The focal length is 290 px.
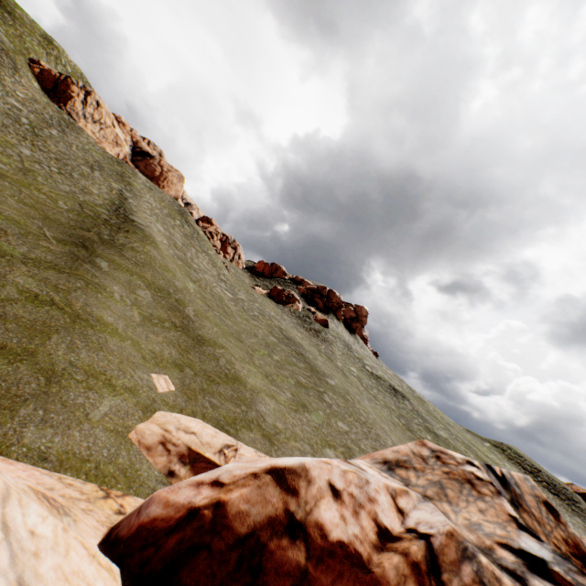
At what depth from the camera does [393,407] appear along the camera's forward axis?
3784 centimetres

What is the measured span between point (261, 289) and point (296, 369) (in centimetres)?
2641

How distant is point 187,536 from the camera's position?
4.16 metres

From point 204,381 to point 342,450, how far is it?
9462mm

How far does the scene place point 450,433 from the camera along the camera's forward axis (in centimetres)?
4444

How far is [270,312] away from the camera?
4112cm

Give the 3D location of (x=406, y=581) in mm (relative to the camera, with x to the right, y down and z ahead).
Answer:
(1948, 4976, 5047)

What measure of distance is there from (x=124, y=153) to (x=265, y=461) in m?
54.6

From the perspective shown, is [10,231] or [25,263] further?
[10,231]

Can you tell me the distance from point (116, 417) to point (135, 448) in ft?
3.66

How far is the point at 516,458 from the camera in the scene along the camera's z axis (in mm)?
55438

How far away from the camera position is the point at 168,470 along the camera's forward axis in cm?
891

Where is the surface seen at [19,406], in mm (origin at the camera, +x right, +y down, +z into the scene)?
(-6861, 2839, 7355)

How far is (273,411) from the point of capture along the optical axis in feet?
53.1

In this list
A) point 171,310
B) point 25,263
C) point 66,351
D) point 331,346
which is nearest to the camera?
point 66,351

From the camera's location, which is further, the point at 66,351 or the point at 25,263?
the point at 25,263

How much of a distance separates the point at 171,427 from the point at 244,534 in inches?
270

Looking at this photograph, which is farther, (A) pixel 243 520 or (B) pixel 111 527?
(B) pixel 111 527

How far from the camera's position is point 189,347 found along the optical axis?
1617 cm

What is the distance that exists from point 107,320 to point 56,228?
846 centimetres

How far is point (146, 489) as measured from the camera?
7969 mm

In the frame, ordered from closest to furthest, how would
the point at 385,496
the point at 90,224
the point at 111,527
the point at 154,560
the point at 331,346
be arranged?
the point at 154,560 < the point at 111,527 < the point at 385,496 < the point at 90,224 < the point at 331,346

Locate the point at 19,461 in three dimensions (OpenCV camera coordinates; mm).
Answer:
(-5965, 3667, 6395)
